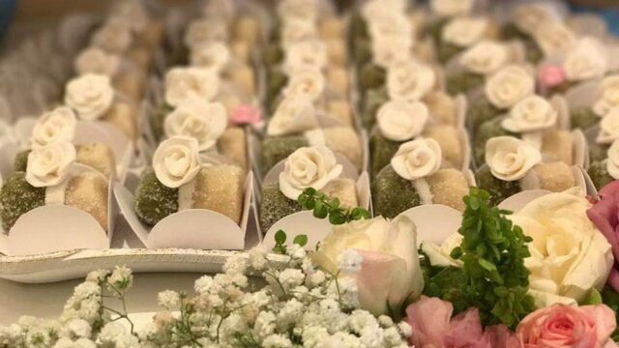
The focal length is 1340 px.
In camera coordinates, the white fondant rose located at (x=309, y=170) has a depth of 606 mm.
Of the cream-colored rose located at (x=563, y=248) and pixel (x=92, y=66), the camera is closer to the cream-colored rose located at (x=563, y=248).
The estimated depth of the green foliage sprig located at (x=330, y=208) from the camera is 529 mm.
The photo places pixel (x=135, y=222) at a depth of 617 mm.
